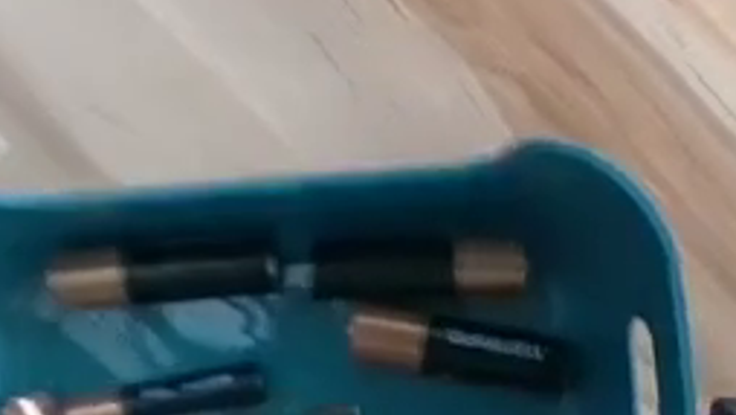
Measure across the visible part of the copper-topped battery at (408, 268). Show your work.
True size: about 5.0 cm
Edge pixels: (311, 268), (528, 268)
Size in pixels = 528 - 311 = 217 px
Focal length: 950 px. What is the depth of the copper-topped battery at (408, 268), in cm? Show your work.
Distance from the camera = focal length * true size / size in pixels = 950 * 5.0 / 217 = 21.9 cm
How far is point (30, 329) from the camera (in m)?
0.218
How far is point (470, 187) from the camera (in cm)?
19.5
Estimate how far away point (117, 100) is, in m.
0.220
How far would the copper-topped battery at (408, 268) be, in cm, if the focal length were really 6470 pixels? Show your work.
Distance from the camera = focal length * true size / size in pixels = 6470 * 5.0 / 217 = 149.1 cm
